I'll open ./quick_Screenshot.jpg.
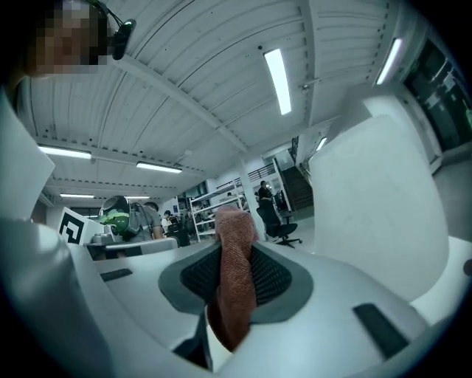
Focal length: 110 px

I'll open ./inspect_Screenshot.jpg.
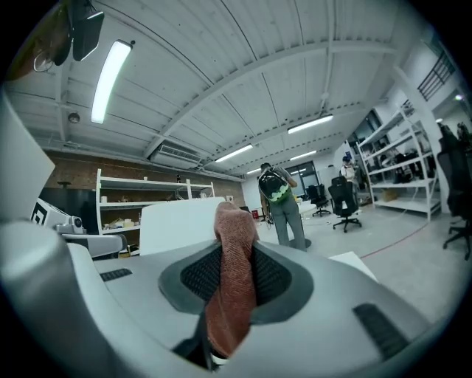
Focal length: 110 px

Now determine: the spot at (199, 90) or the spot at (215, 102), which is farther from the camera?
the spot at (215, 102)
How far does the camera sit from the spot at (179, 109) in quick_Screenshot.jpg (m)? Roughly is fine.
roughly 1.6 m
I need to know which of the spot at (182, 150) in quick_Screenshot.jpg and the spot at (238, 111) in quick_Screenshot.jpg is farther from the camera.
the spot at (182, 150) in quick_Screenshot.jpg
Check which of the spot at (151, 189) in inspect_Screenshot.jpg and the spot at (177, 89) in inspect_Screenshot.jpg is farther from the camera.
the spot at (151, 189) in inspect_Screenshot.jpg
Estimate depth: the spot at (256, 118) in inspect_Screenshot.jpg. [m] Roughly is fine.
roughly 2.4 m
